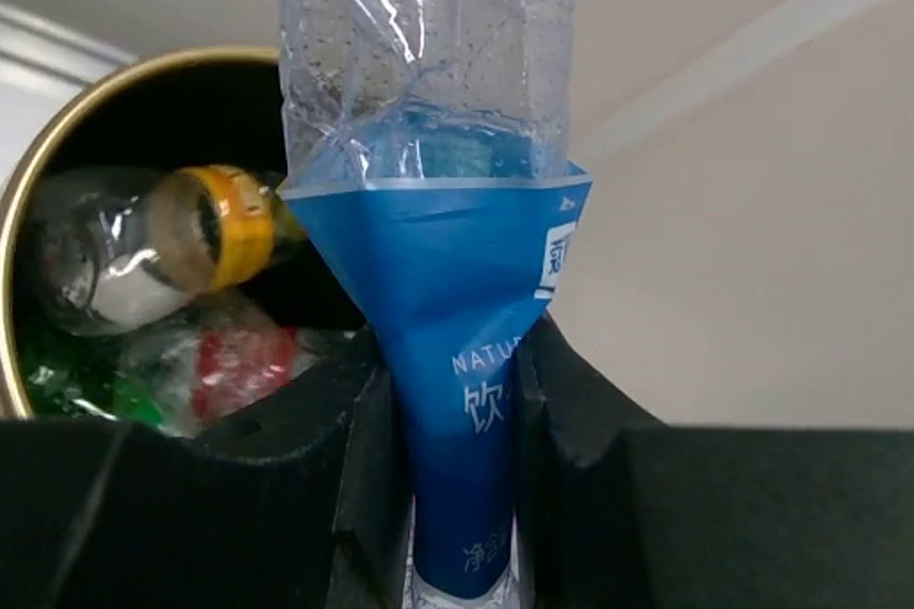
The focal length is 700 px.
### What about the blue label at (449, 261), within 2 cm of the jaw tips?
No.

